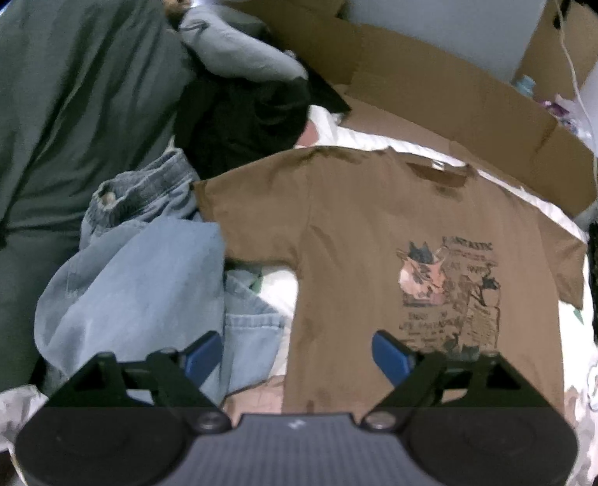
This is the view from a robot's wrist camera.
- estimated 3D distance, the point at [152, 120] to the point at [471, 88] (cm): 63.1
- the point at [405, 214] depth estimate (cm): 44.8
- the point at [490, 137] range from camera (cm): 54.8
